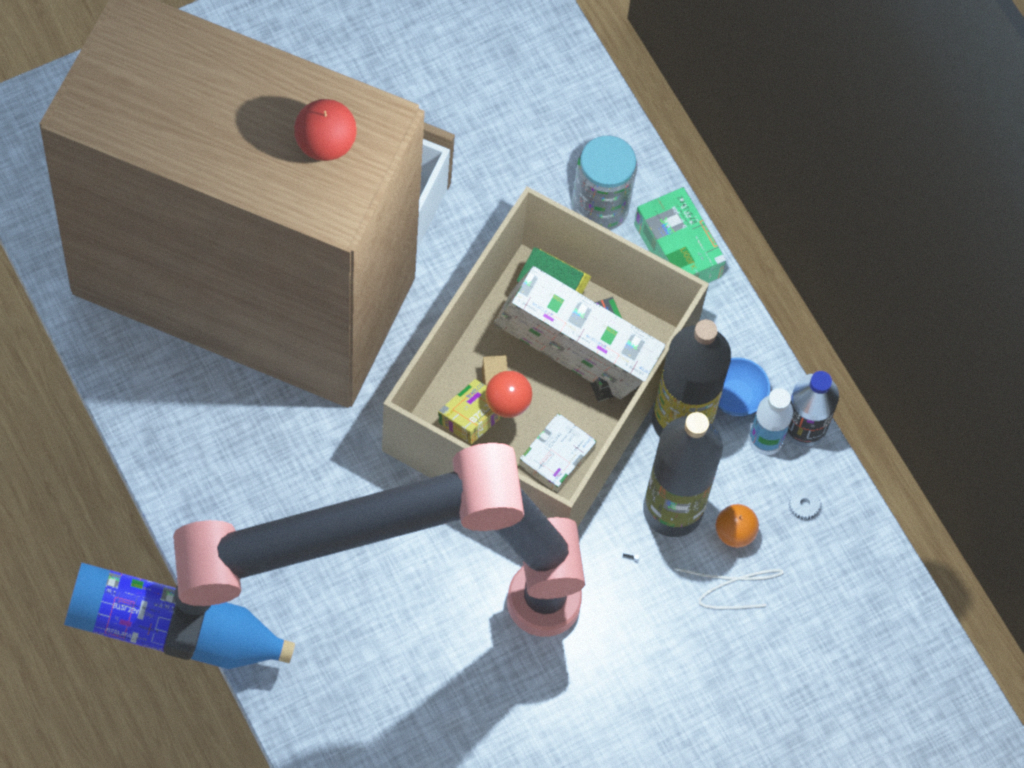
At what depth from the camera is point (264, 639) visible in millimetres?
4043

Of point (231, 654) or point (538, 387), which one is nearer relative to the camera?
point (231, 654)

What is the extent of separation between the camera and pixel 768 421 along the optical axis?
418.5 centimetres

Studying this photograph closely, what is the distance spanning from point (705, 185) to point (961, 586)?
2.796 ft

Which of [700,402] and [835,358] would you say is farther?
[835,358]

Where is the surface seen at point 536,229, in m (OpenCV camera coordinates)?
(0.036, -0.227, 4.332)

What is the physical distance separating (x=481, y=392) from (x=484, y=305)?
0.621ft

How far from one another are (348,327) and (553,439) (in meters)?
0.388

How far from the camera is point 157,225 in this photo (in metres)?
3.990

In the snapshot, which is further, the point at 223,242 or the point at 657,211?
the point at 657,211

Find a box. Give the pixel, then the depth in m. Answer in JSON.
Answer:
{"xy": [468, 413], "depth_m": 4.188}

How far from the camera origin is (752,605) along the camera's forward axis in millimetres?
4183

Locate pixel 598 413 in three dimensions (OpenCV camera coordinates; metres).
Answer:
(0.126, 0.043, 4.292)

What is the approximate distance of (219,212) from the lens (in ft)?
12.711

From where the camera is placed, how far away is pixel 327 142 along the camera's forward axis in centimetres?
381.2

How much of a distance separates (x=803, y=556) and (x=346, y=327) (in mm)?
745

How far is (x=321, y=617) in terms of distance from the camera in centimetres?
414.5

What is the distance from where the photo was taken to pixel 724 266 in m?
4.363
